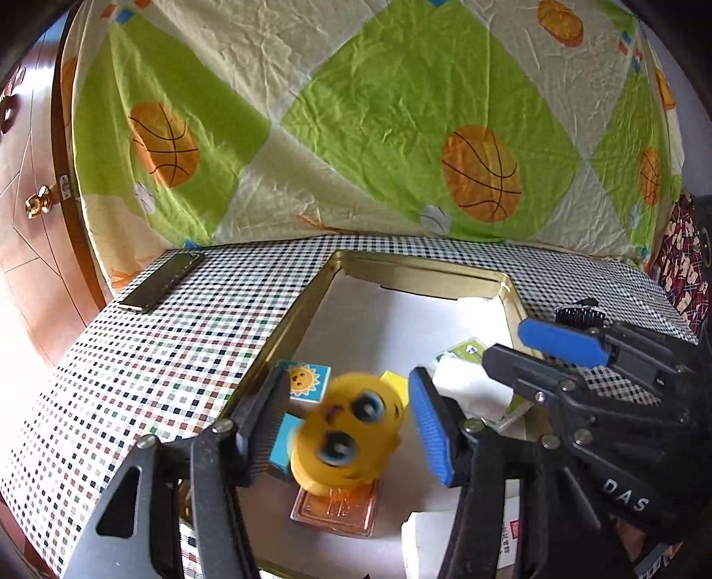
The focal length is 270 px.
farther from camera: the surface at (303, 429) than the surface at (508, 229)? nope
Which one is more distant from the lens: the surface at (294, 283) or the surface at (496, 249)? Checking the surface at (294, 283) against the surface at (496, 249), the farther from the camera turns out to be the surface at (496, 249).
Now find how far the surface at (303, 429) is from the surface at (508, 229). The actual distance between the surface at (508, 229) and the surface at (303, 429) is close to 0.467 metres.
what depth is the surface at (407, 143) at The surface at (407, 143) sits 0.333 metres from the camera.
In this picture, how far from the camera is the surface at (553, 383)? The distance between the lens and the surface at (553, 383) is 0.080 metres.
